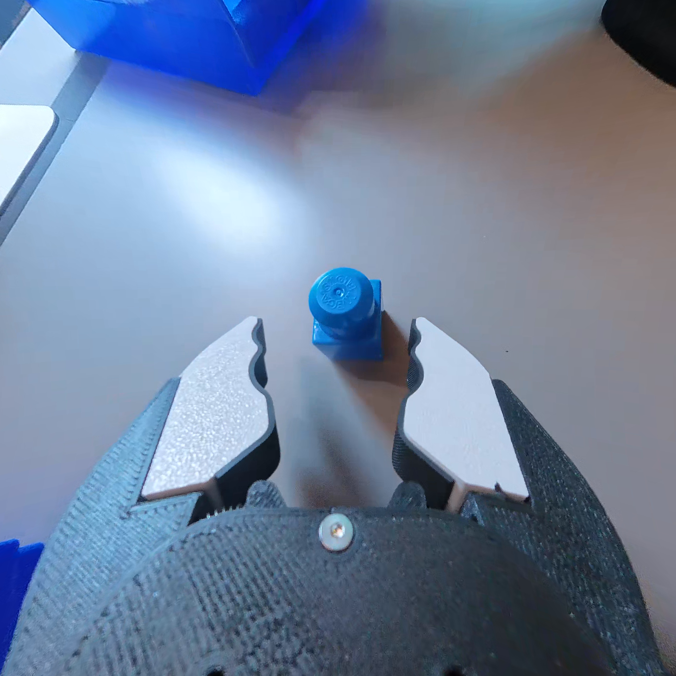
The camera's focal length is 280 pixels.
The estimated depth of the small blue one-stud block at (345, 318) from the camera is 0.110m.
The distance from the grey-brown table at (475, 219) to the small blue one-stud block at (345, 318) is 0.120m.
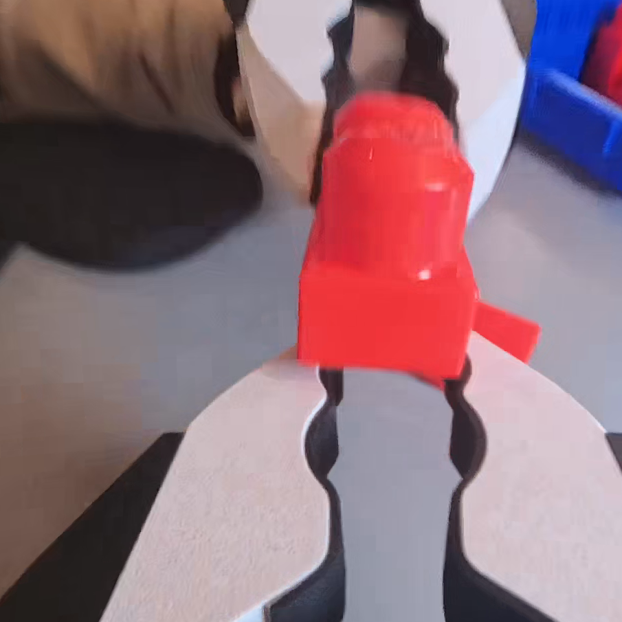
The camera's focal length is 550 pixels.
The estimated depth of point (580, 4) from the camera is 0.448m.
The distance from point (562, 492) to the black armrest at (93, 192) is 0.295m.
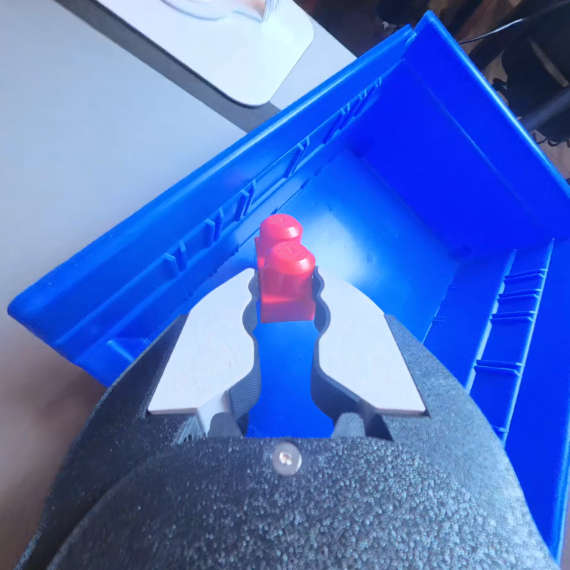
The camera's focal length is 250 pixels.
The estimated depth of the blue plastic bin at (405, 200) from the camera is 0.268m.
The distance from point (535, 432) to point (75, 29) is 0.403m.
